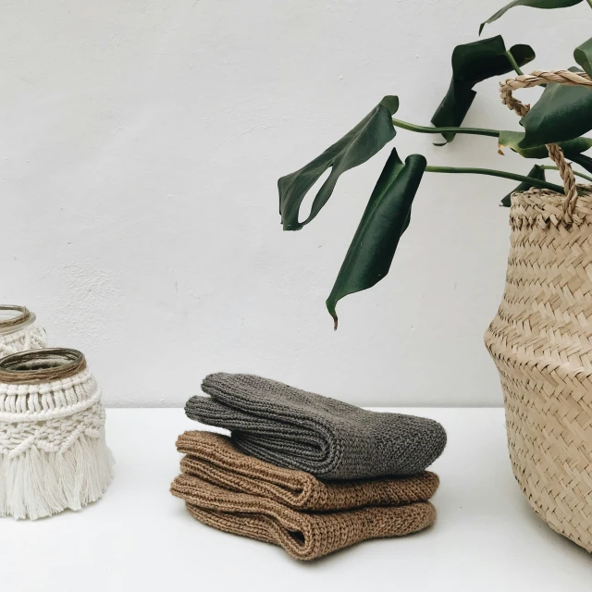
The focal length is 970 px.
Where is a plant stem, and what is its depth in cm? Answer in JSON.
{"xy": [499, 173], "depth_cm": 74.0}
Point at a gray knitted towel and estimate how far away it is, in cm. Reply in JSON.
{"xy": [314, 430], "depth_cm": 69.8}
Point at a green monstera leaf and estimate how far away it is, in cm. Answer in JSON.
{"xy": [378, 228], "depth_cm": 66.0}
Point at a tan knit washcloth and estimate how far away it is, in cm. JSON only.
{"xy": [295, 499], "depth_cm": 67.9}
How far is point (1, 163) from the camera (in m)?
0.962
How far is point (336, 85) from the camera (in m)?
0.948
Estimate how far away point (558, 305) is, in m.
0.667
